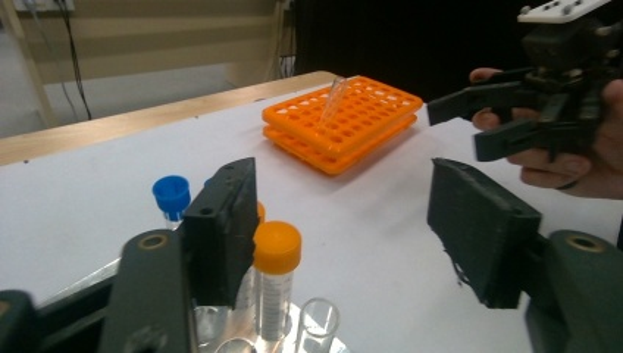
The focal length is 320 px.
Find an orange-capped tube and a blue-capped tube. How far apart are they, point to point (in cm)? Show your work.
Orange-capped tube: at (276, 283), depth ≈ 12.7 cm
Blue-capped tube: at (171, 197), depth ≈ 14.7 cm
Gap in the image plane ≈ 6.1 cm
Depth gap = 14.7 - 12.7 = 2.0 cm
Total distance = √(gap in the image plane² + depth gap²) = √(6.1² + 2.0²) = 6.4 cm
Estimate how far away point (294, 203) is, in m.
0.340
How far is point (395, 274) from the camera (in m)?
0.281
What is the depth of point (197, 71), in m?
2.379
